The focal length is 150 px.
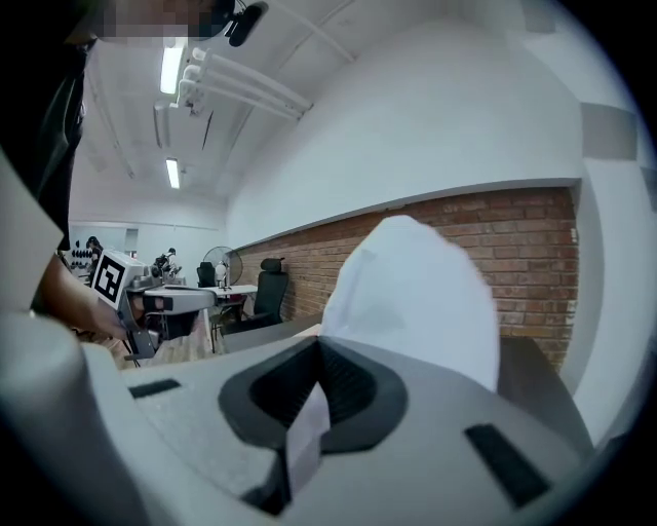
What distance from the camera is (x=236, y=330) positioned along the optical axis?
136.5 cm

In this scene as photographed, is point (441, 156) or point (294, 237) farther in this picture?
point (294, 237)

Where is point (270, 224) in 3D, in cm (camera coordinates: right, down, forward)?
(-62.2, -44.8, 178.3)

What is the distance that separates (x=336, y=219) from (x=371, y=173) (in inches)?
16.07

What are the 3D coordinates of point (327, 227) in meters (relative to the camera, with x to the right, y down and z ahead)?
(0.048, -0.289, 1.290)

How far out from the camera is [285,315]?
1762 millimetres

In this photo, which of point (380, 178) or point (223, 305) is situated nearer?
point (380, 178)

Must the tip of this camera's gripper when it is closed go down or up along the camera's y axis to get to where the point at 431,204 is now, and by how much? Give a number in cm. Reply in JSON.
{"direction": "up", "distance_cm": 36.3}

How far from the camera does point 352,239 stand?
43.57 inches

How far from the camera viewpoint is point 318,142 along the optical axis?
1.180m

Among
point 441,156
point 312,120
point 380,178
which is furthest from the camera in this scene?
point 312,120

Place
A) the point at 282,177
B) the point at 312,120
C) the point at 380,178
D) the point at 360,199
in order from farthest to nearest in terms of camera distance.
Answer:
the point at 282,177, the point at 312,120, the point at 360,199, the point at 380,178

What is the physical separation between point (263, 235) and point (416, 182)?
179.0cm

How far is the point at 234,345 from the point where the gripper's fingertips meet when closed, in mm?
685

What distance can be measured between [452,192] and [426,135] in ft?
1.104

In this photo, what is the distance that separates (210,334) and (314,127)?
8.376ft

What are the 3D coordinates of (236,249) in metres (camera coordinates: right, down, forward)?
(-1.844, -0.271, 3.089)

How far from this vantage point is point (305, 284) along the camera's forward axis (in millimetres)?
1495

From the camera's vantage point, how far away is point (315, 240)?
1.402m

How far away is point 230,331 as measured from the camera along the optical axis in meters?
1.337

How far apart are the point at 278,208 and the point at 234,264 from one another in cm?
241.8

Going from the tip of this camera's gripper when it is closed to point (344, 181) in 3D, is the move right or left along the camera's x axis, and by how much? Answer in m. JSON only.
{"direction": "right", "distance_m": 0.158}

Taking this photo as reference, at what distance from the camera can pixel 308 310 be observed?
145.6 centimetres

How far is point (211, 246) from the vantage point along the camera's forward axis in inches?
146.42

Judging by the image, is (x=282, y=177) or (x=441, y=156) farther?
(x=282, y=177)

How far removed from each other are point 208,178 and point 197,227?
1326mm

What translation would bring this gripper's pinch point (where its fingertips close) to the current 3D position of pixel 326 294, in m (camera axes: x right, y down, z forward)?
(0.046, 0.221, 1.174)
